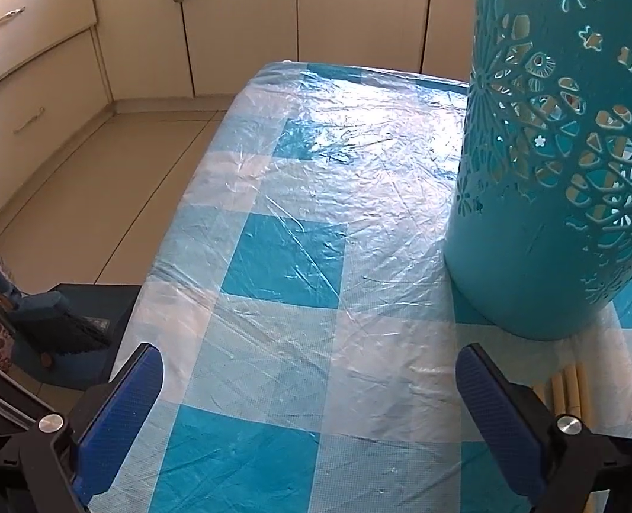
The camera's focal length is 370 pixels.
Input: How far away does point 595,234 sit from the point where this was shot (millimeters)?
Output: 96mm
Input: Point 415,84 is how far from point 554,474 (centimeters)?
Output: 35.1cm
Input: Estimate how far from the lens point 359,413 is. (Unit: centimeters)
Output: 13.0cm
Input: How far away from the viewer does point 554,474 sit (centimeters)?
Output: 5.3cm
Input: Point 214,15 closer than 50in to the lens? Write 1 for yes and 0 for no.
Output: 1
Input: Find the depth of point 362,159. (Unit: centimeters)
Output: 24.0cm
